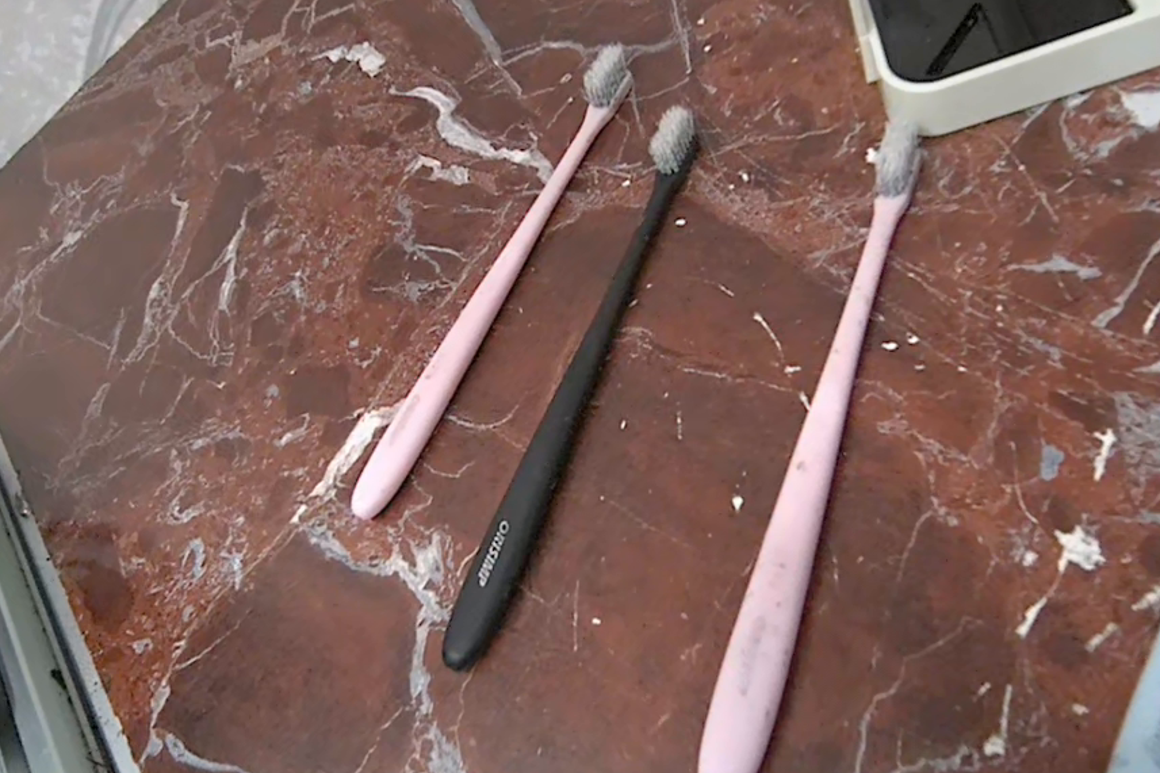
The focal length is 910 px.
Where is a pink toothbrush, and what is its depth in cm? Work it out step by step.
Location: (607, 76)
Opposite edges: (361, 517), (622, 52)
Size in pixels = √((622 − 361)² + (517 − 52)²) = 533 px
Actual size ≈ 18.2 cm
Depth = focal length × actual size ÷ size in pixels = 910 × 18.2 ÷ 533 = 31.1 cm
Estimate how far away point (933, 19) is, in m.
0.288
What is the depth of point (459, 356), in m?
0.314
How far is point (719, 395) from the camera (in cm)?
27.0
